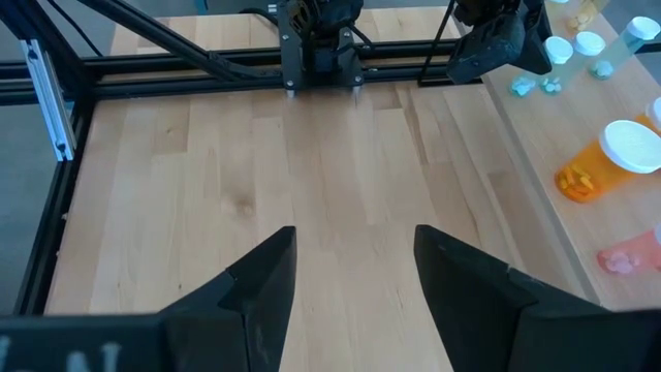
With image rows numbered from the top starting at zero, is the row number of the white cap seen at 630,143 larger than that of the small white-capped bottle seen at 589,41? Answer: Yes
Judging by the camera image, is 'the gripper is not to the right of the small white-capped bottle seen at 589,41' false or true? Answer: True
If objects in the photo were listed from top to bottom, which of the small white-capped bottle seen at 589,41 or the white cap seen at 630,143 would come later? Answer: The white cap
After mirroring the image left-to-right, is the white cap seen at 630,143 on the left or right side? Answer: Left
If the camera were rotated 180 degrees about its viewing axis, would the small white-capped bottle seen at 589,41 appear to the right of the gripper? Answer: No
